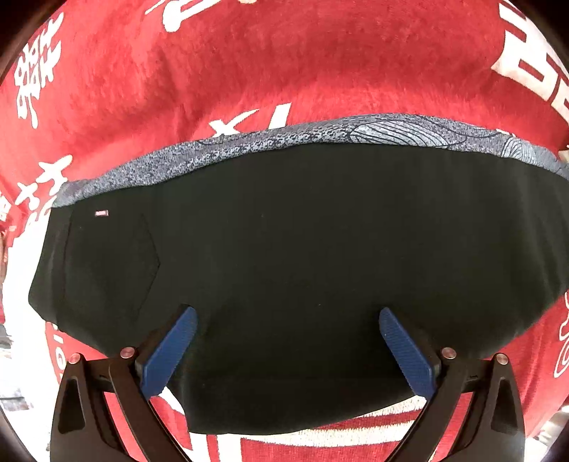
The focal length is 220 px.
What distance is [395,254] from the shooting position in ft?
0.416

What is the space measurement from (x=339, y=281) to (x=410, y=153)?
0.379 ft

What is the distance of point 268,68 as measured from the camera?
0.177 metres

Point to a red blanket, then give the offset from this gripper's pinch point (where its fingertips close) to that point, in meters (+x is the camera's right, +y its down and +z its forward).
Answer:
(249, 64), offset (-0.038, -0.219, 0.041)

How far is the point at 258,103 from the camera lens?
213 millimetres

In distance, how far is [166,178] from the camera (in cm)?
18.2

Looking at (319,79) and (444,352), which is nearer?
(444,352)

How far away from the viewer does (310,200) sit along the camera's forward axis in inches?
5.75

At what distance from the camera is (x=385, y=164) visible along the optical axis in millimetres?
144

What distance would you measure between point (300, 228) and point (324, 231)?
1.6 centimetres

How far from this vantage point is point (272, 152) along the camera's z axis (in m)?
0.165

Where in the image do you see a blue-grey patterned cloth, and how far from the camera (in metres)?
(373,133), 0.147 metres

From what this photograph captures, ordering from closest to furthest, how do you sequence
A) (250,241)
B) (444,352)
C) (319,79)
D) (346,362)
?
1. (444,352)
2. (346,362)
3. (250,241)
4. (319,79)

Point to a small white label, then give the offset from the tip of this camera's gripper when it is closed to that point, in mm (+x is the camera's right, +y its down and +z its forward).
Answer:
(101, 213), offset (-214, -66, 56)

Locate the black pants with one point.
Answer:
[285, 256]

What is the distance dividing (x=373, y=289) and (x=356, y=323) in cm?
2.3

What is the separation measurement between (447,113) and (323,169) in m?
0.187

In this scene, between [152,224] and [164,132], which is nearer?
[152,224]

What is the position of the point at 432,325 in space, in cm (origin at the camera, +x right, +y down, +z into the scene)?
(9.5, 5.4, 11.0)

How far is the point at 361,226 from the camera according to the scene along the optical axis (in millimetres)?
135

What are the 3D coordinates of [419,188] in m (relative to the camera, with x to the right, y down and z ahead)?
(0.098, -0.039, 0.136)
